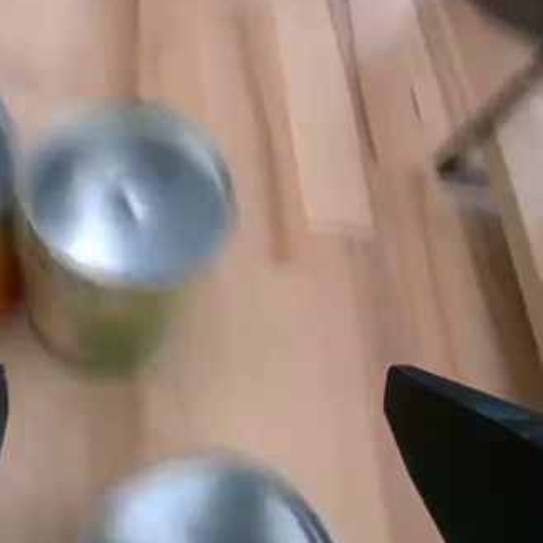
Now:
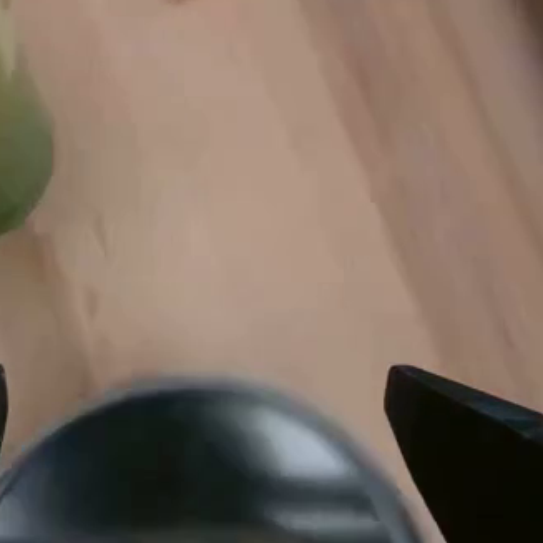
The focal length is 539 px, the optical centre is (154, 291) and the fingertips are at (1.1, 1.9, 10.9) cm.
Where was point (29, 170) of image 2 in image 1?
[154, 340]
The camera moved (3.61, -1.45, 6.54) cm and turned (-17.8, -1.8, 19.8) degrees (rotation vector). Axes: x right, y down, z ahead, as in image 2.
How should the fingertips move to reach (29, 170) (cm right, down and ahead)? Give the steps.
In image 1: (154, 340)
Lens distortion: small
With the camera's turn undone = (154, 340) rotated by (17.8, 1.8, -19.8) degrees = (159, 168)
Parallax in x = 159 - 29 = 130 px
Pixels from centre = 159 - 154 = 5 px
Depth = (focal length * move right - pixels from centre * move ahead) / parallax = (539 * 3.61 - 5 * 6.54) / 130 = (1945.79 - 32.7) / 130 = 1913.09 / 130 = 14.7 cm
Right of the camera = (x - centre x) * depth / focal length = (29 - 154) * 14.7 / 539 = -3.4 cm
Down from the camera = (y - centre y) * depth / focal length = (170 - 291) * 14.7 / 539 = -3.3 cm
From the fingertips = (right, down, depth) - fingertips = (-3.4, -3.3, 14.7) - (1.1, 1.9, 10.9) = (-4.5, -5.2, 3.8) cm
Between the fingers? no
